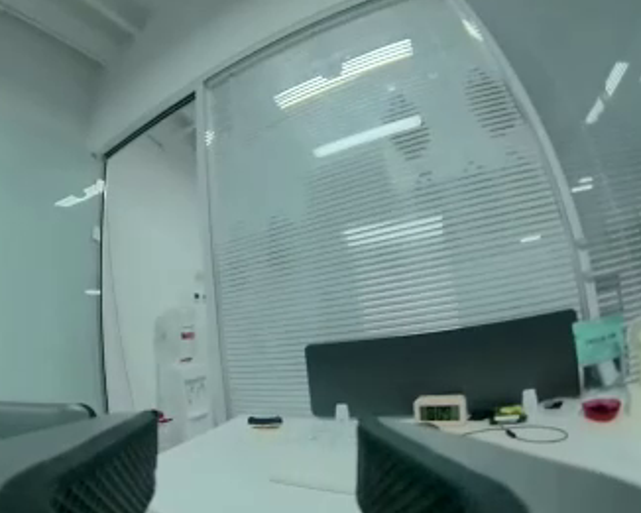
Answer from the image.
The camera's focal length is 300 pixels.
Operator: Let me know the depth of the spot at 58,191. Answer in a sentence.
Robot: Relative to the camera, the spot at 58,191 sits at a depth of 51.9 in.
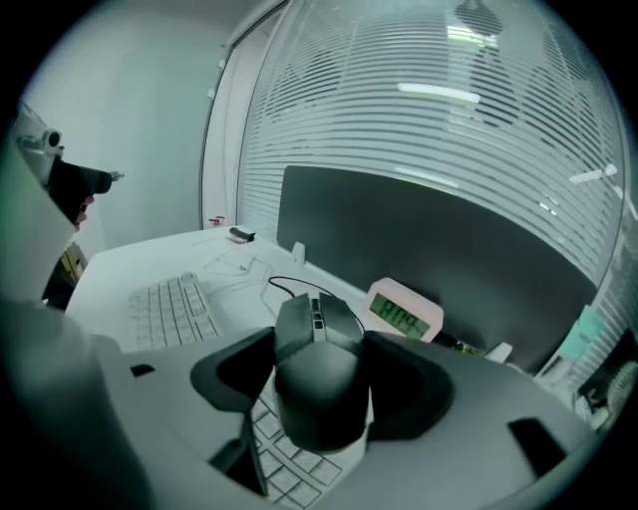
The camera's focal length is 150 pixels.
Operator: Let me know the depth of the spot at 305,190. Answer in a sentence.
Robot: Relative to the camera, the spot at 305,190 sits at a depth of 13.9 in.
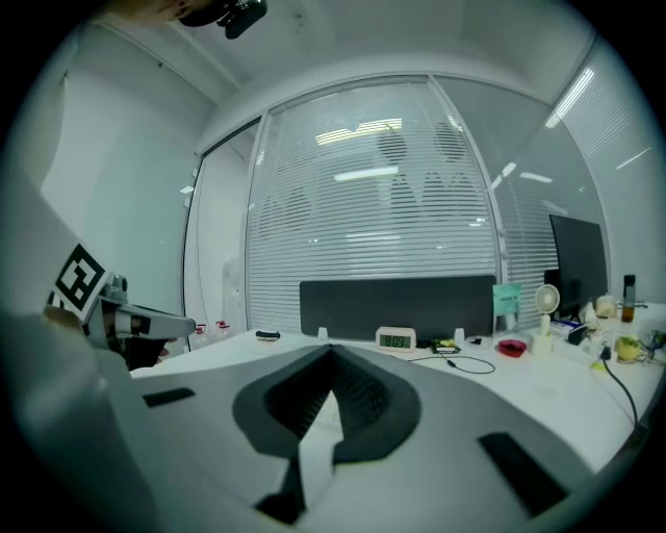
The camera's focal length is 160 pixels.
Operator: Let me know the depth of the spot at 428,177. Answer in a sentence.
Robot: Relative to the camera, the spot at 428,177 sits at a depth of 23.6 in.
